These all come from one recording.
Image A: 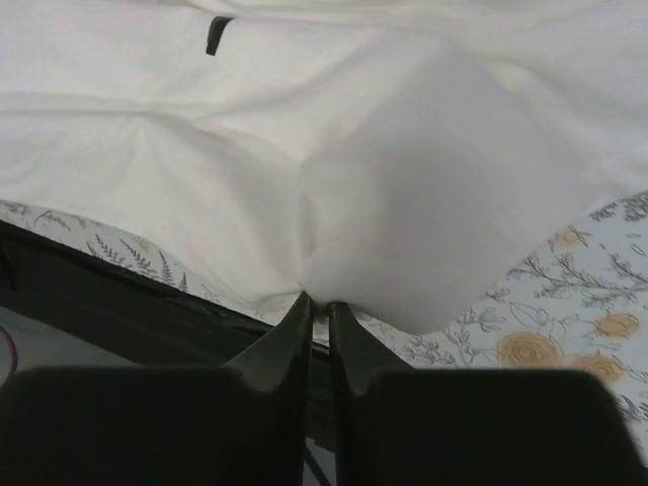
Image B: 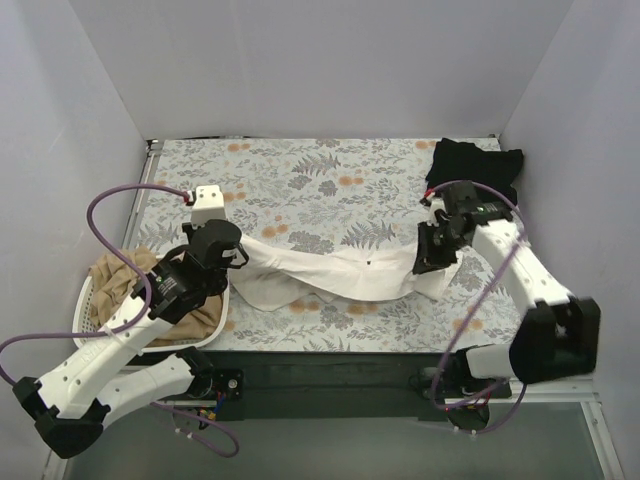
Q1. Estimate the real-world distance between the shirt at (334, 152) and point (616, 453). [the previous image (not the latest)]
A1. Roughly 18.5cm.

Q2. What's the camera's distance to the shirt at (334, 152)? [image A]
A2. The shirt at (334, 152) sits about 20.3cm away.

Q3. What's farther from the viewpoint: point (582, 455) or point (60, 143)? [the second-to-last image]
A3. It's point (60, 143).

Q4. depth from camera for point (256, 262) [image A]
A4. Its depth is about 21.3cm.

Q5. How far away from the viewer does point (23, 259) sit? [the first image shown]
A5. It's about 43.5cm away.

